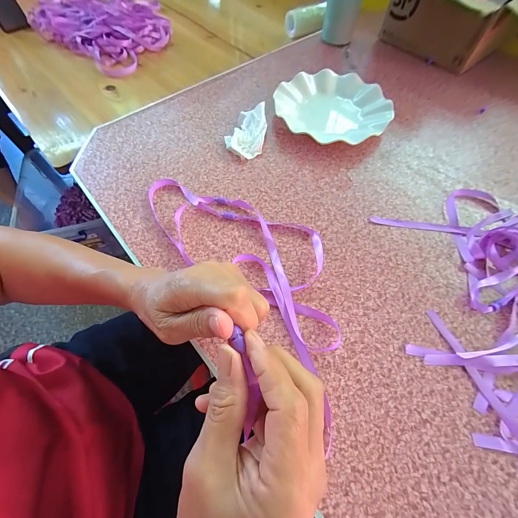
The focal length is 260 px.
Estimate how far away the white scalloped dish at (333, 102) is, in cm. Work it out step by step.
Endpoints: (274, 106), (394, 109)
Real size ≈ 20.0 cm
Size in the image = √((394 − 274)² + (109 − 106)²) = 120 px
Distance = focal length × real size / size in the image = 260 × 20.0 / 120 = 43.3 cm
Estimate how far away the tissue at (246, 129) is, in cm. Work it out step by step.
Endpoints: (264, 102), (231, 152)
Real size ≈ 9.4 cm
Size in the image = √((264 − 231)² + (152 − 102)²) = 60 px
Distance = focal length × real size / size in the image = 260 × 9.4 / 60 = 40.7 cm
